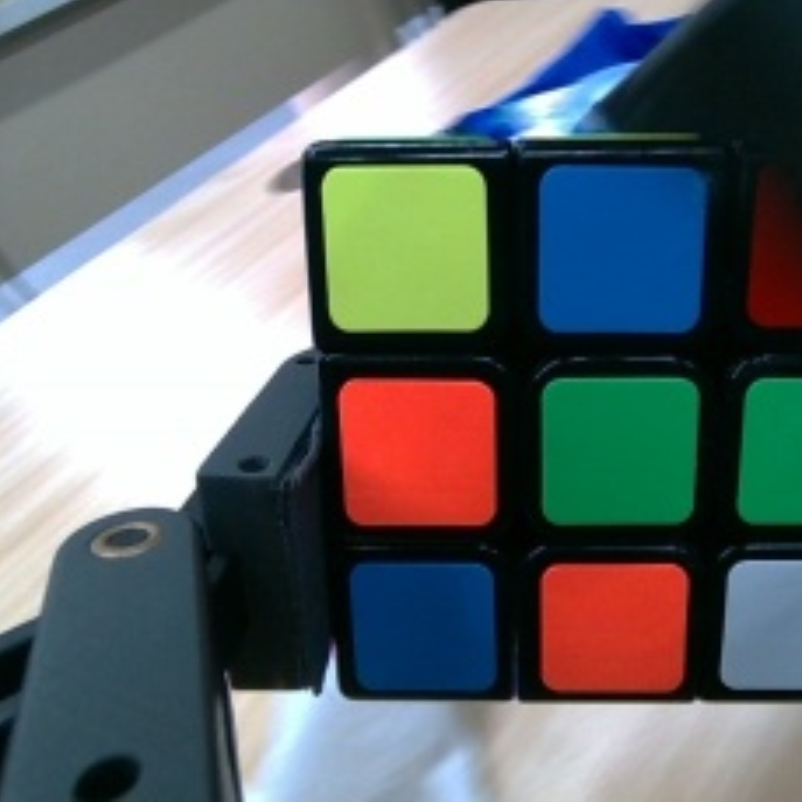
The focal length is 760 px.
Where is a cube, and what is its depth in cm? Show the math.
Position in the image: (611, 422)
Endpoints: (541, 450), (695, 450)
Size in pixels = 695 − 541 = 154 px
Real size ≈ 1.6 cm
Depth = focal length × real size / size in pixels = 760 × 1.6 / 154 = 7.9 cm
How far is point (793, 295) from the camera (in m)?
0.079
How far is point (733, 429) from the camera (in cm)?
8.1
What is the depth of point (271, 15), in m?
1.611
